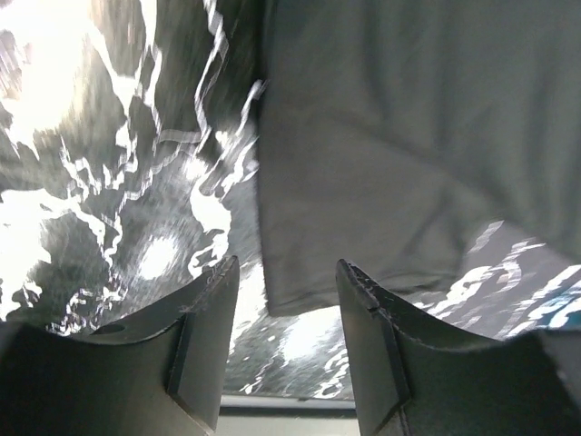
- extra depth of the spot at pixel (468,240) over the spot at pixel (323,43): 4.1 in
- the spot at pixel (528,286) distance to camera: 12.2 in
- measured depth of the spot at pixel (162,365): 2.4 in
